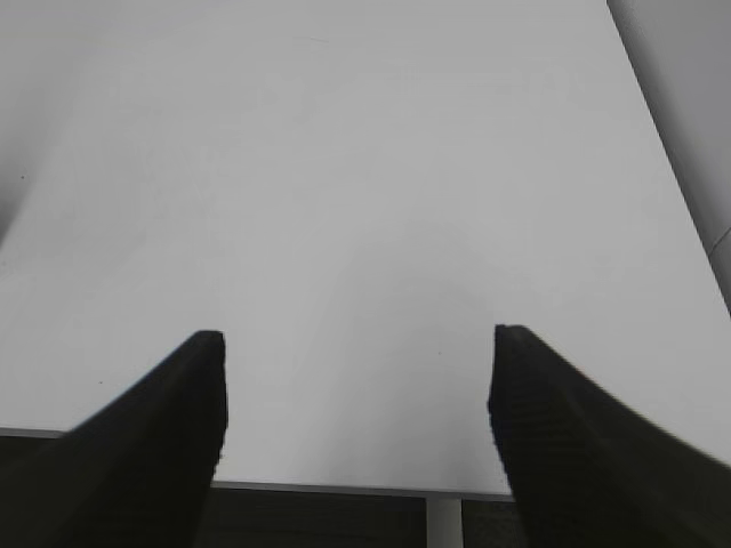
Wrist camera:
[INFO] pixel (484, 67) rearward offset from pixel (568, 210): 10.0 cm.
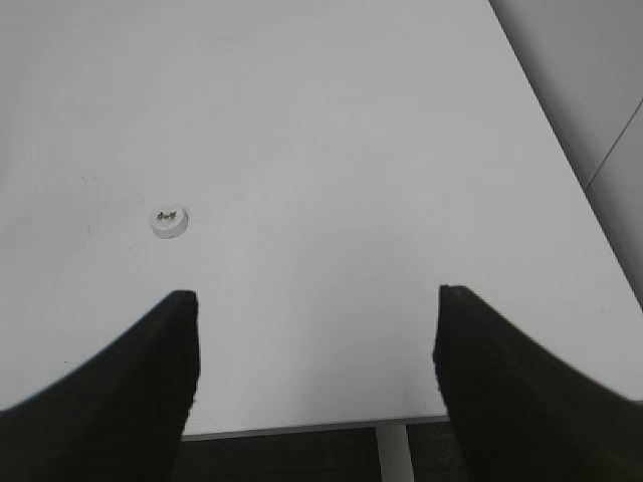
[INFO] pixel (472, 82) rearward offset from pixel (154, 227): 10.5 cm.
